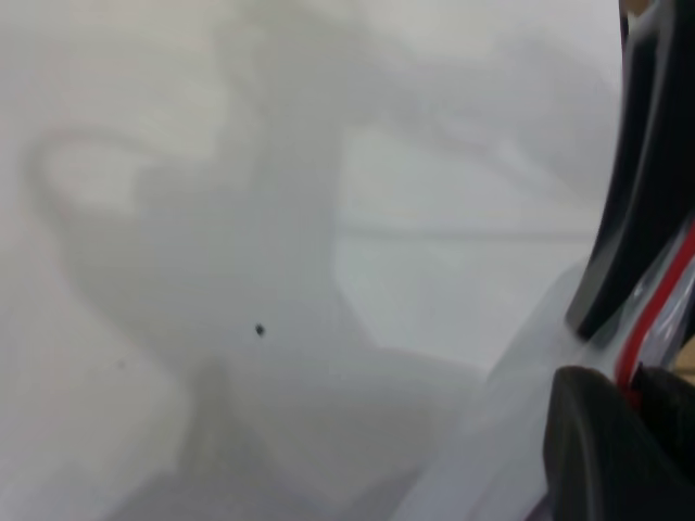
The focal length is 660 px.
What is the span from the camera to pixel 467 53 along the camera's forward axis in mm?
402

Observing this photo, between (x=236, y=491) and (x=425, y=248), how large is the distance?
151 millimetres

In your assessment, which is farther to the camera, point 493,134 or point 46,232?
point 493,134

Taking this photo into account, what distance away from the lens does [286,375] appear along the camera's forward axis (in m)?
0.271

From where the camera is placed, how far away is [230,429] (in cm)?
25.2

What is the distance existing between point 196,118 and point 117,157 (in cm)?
4.0

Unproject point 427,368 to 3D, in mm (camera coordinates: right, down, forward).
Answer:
(34, 47, 314)

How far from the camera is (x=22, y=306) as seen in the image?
0.221 metres

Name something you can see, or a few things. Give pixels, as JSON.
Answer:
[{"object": "red strip", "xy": [652, 315]}]

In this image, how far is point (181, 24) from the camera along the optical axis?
0.943 ft

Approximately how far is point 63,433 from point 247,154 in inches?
5.25

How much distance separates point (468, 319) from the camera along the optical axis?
13.33 inches

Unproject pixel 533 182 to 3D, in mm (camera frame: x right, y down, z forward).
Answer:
(108, -52, 404)

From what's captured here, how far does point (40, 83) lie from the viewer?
0.800 ft

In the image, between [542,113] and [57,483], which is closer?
[57,483]

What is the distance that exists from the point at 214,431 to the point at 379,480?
7.7 centimetres

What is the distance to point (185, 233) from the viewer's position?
0.261 m
